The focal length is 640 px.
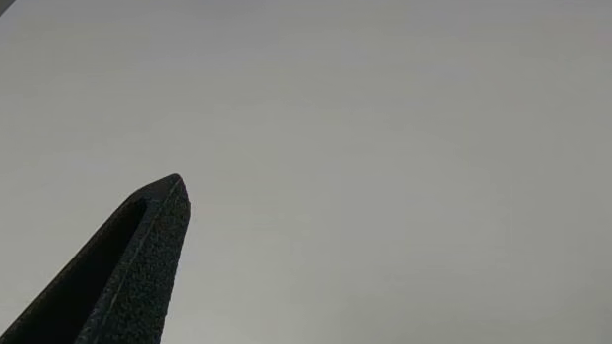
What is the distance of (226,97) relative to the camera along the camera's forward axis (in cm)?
40.4

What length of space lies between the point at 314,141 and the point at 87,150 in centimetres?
13.0

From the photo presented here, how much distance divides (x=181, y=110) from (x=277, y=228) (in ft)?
0.384

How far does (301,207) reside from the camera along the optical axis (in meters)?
0.332

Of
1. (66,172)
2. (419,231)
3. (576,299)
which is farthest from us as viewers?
(66,172)

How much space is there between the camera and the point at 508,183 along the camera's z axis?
1.065 feet

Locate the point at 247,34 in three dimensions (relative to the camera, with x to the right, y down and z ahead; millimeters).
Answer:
(-38, -92, 450)

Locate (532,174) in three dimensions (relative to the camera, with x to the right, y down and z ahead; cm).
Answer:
(12.0, 0.1, 32.7)

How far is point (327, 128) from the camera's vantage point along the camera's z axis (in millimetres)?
373

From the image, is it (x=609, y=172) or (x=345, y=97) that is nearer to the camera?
(x=609, y=172)

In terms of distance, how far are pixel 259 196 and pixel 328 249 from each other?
0.053 m

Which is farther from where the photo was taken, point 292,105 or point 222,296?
point 292,105

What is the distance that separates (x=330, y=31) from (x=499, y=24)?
113 millimetres

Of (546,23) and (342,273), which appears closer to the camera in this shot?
(342,273)

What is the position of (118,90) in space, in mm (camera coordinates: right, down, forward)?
(-114, -50, 424)

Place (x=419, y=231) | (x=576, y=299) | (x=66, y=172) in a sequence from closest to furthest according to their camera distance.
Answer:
1. (x=576, y=299)
2. (x=419, y=231)
3. (x=66, y=172)

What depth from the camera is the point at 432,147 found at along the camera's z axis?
35.1cm

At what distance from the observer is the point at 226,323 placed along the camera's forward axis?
287 mm

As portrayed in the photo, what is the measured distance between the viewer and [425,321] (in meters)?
0.273

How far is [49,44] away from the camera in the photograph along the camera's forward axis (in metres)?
0.469

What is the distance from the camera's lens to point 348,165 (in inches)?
13.75

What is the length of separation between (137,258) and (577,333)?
0.713ft

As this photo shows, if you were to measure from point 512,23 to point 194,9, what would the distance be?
0.734 ft
